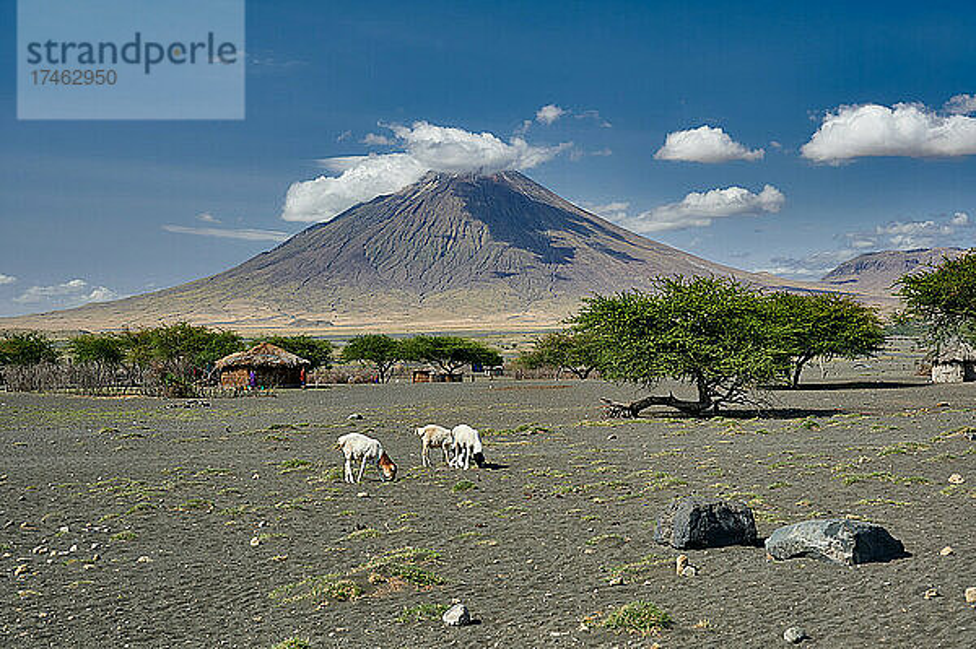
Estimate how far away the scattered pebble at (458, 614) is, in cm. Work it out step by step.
Endpoints: (441, 617), (471, 617)
Actual span: about 29.2 cm
Span in pixels = 471 - 441 = 30 px
Focal length: about 820 px
Depth = focal length * actual span / span in pixels = 820 * 29.2 / 30 = 798.1 cm
